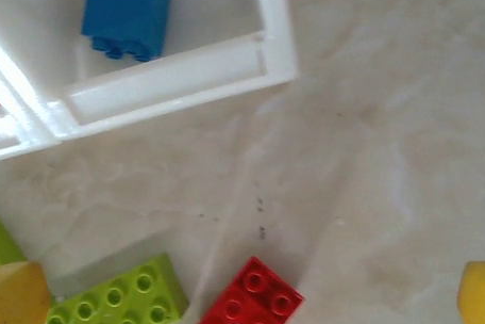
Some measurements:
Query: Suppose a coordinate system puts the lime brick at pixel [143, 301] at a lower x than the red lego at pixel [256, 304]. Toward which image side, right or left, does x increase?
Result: Right.
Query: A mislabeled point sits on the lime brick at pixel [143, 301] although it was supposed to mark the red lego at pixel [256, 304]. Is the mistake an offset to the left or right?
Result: Left.
